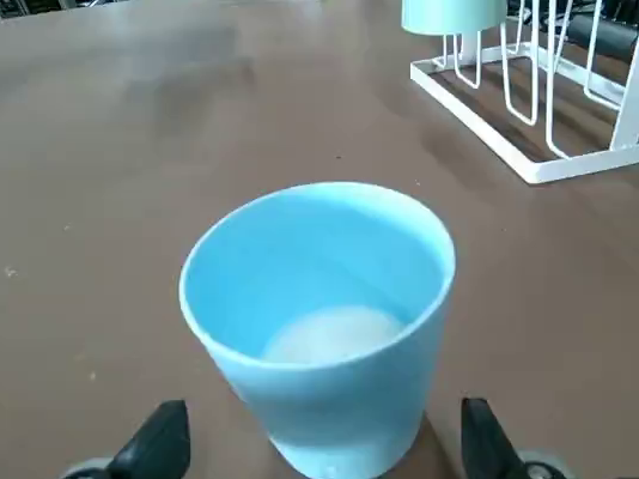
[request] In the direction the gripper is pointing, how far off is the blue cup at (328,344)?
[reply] 15 mm
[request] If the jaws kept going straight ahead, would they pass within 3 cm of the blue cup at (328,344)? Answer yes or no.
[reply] Yes
